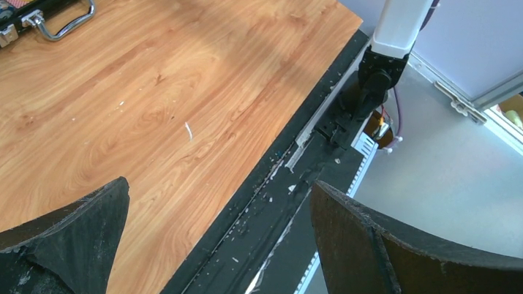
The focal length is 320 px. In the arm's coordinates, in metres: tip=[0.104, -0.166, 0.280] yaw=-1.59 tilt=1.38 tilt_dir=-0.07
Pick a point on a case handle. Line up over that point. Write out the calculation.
Case handle: pixel (33, 20)
Going straight down, the gripper lands at: (154, 264)
Error right in the image ≈ -0.207 m
Error up in the image ≈ 0.311 m
Image right, in the arm's axes = (cos(yaw), sin(yaw)) = (cos(-1.59), sin(-1.59)) = (-0.019, -1.000)
Image up, in the arm's axes = (-sin(yaw), cos(yaw)) = (1.000, -0.019)
Move = error right * image right + error up * image up = -0.207 * (-0.019, -1.000) + 0.311 * (1.000, -0.019) = (0.315, 0.201) m
New position = tip + move = (0.104, -0.166) + (0.315, 0.201) = (0.419, 0.035) m
Length of the move = sqrt(0.315^2 + 0.201^2) = 0.374 m
Lined up before moving (within 0.02 m)? 0.374 >= 0.02, so no
